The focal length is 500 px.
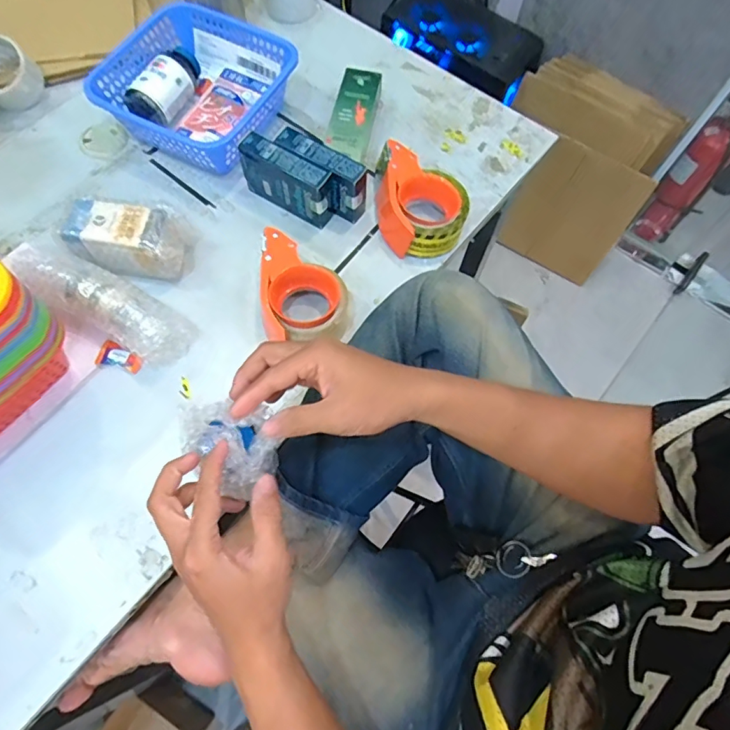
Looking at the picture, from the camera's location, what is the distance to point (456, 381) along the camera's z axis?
1.330ft

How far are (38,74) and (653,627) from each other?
38.69 inches

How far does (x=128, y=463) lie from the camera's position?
547 millimetres

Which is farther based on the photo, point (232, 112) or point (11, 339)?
point (232, 112)

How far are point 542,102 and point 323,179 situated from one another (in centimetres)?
97.8

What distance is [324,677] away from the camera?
0.47 m

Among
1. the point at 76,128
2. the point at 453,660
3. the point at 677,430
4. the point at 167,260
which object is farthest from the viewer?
the point at 76,128

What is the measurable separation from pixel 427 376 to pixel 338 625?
276 millimetres

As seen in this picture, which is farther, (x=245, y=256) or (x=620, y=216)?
(x=620, y=216)

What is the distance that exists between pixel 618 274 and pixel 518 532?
1315 millimetres

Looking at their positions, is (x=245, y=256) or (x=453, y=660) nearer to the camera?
(x=453, y=660)

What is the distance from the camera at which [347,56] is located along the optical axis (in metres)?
0.81

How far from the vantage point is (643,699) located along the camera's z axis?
0.27 metres

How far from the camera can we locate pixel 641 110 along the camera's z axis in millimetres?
1258

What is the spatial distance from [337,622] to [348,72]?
2.397 ft

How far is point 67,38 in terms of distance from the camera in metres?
0.75

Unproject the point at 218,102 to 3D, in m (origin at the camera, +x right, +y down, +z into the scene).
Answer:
(-0.216, -0.385, 0.729)

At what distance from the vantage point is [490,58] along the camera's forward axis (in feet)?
3.97

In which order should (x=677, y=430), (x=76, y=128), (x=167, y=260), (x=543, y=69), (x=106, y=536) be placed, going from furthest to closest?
(x=543, y=69) > (x=76, y=128) > (x=167, y=260) > (x=106, y=536) > (x=677, y=430)

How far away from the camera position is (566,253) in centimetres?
163.5

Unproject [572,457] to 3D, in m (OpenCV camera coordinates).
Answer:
(0.173, 0.077, 0.413)

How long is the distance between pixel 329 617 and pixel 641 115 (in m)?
1.38

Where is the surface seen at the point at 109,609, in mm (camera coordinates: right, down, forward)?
(-254, 243, 492)
